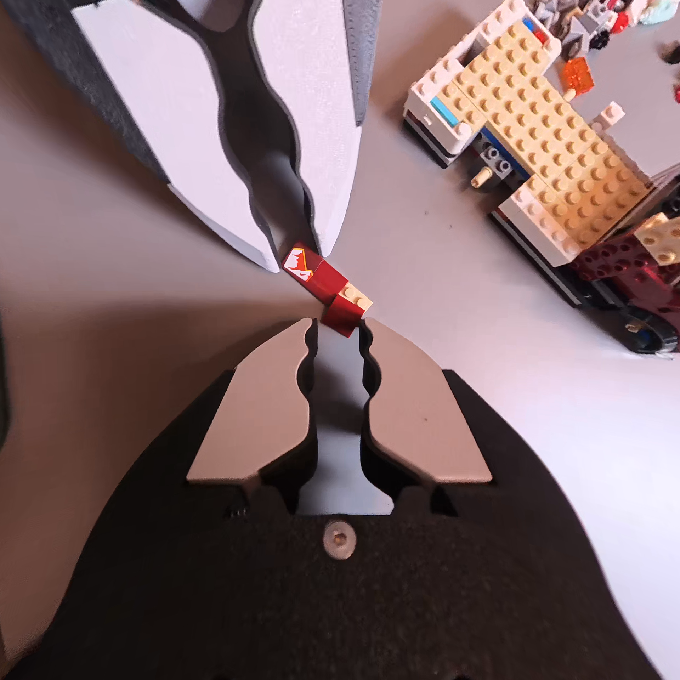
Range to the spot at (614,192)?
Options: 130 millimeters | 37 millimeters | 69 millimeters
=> 130 millimeters
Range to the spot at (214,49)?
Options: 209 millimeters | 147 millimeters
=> 147 millimeters
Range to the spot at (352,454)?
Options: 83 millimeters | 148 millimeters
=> 148 millimeters
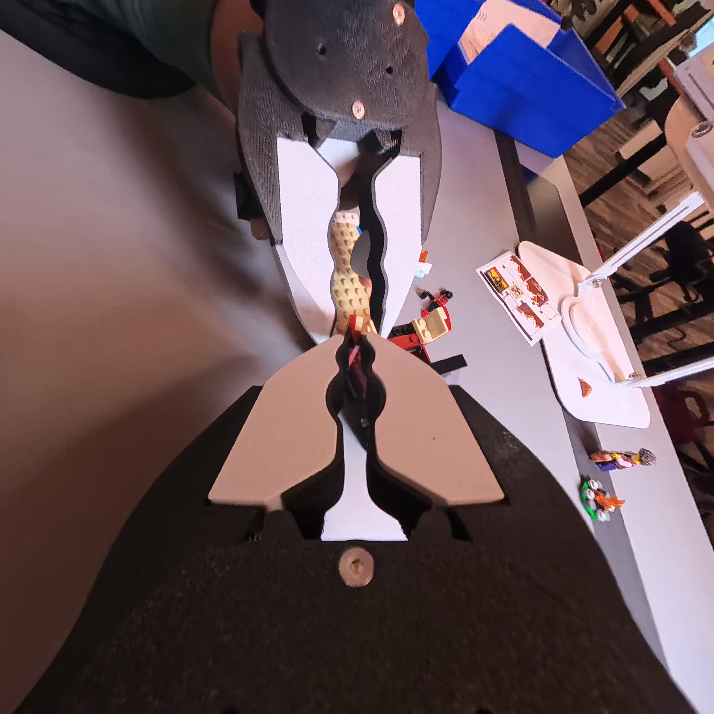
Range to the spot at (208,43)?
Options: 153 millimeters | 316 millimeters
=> 153 millimeters
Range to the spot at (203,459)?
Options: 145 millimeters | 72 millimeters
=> 72 millimeters
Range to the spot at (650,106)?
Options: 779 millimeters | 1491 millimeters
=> 1491 millimeters
